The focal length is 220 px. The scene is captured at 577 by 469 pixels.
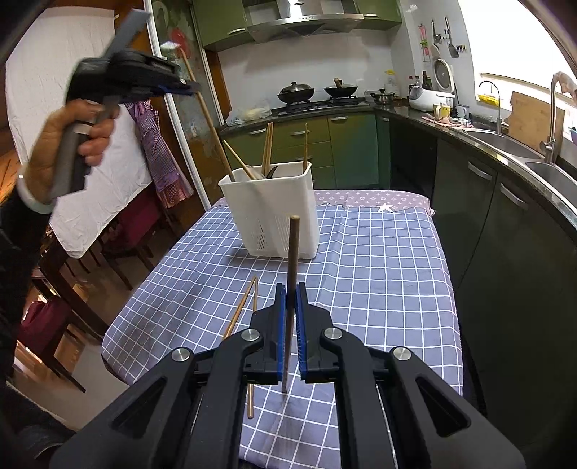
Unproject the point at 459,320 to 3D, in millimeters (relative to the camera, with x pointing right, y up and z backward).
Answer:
(815, -387, -754)

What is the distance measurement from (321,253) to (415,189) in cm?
108.3

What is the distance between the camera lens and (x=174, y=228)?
5.302 ft

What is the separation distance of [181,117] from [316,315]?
1.485 meters

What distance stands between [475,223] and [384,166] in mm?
1128

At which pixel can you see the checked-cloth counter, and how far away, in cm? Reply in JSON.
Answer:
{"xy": [378, 259], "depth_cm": 35.5}

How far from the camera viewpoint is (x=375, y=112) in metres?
1.450

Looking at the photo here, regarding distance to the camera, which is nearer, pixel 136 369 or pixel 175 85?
pixel 175 85

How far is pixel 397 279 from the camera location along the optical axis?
1.021ft

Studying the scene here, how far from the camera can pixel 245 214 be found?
362mm

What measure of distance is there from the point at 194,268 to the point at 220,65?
222.7 cm

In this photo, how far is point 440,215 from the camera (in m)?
0.909

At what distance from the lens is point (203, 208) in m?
1.446

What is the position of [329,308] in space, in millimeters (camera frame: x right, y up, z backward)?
(60, -101, -303)

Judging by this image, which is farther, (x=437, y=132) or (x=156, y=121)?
(x=156, y=121)

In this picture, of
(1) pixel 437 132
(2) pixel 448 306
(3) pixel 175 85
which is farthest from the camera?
(1) pixel 437 132

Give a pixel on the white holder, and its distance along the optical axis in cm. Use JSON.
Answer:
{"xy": [274, 212], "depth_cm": 34.1}

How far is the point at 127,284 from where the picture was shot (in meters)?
1.498

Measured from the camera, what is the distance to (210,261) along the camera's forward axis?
1.460 feet
